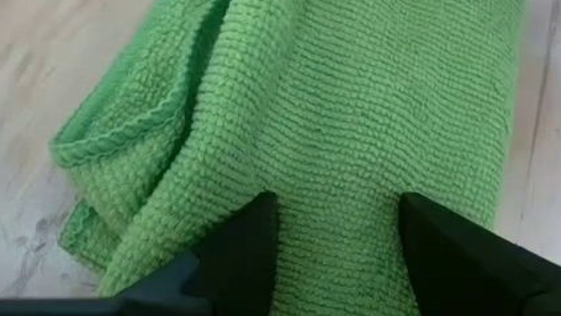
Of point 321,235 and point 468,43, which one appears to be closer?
point 321,235

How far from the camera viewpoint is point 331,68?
0.362ft

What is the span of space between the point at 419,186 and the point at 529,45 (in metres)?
0.073

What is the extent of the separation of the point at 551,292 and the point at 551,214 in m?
0.078

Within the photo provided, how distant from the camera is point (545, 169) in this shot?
0.416ft

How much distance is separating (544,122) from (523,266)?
0.084m

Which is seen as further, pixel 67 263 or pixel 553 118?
pixel 553 118

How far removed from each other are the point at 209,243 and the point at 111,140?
3.4cm

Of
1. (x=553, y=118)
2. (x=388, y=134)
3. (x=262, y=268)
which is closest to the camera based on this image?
(x=262, y=268)

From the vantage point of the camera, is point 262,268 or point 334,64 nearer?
point 262,268

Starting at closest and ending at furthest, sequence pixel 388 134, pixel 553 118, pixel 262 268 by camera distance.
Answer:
pixel 262 268, pixel 388 134, pixel 553 118

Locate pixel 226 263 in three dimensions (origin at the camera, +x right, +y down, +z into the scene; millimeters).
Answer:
(-8, 17, 70)

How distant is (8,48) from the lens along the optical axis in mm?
99

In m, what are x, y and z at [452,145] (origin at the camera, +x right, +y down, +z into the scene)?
(0.046, -0.003, 0.112)

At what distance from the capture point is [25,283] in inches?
3.52

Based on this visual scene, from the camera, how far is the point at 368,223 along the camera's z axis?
102mm

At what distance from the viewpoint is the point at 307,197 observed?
0.102 metres

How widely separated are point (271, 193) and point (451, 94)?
5.7cm

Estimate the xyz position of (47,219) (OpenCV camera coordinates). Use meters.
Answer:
(-0.049, 0.013, 0.092)

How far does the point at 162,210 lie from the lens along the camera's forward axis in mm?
88

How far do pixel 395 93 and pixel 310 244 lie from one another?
0.149ft

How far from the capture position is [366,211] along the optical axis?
103 millimetres

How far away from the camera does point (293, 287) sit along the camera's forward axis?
0.098m
